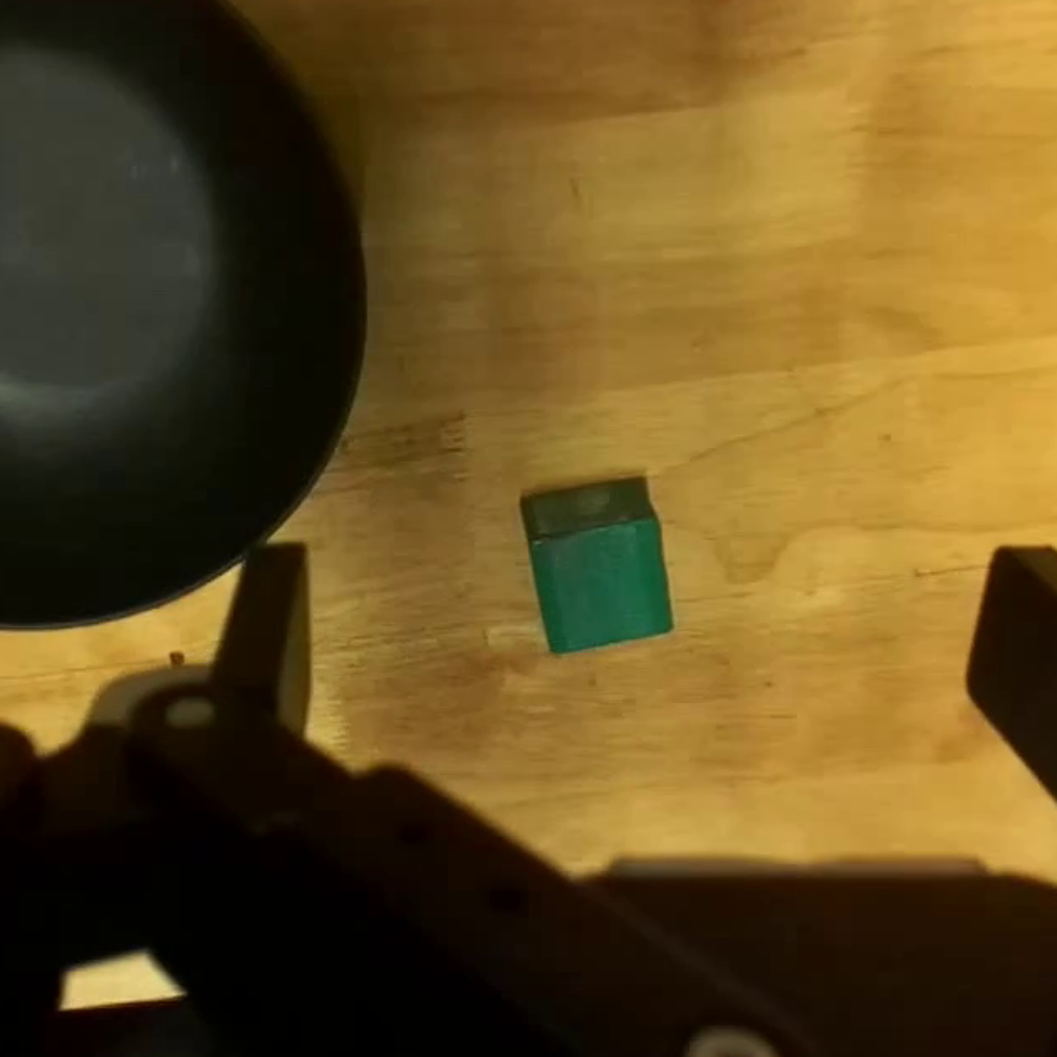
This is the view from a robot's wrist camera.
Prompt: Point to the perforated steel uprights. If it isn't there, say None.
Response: None

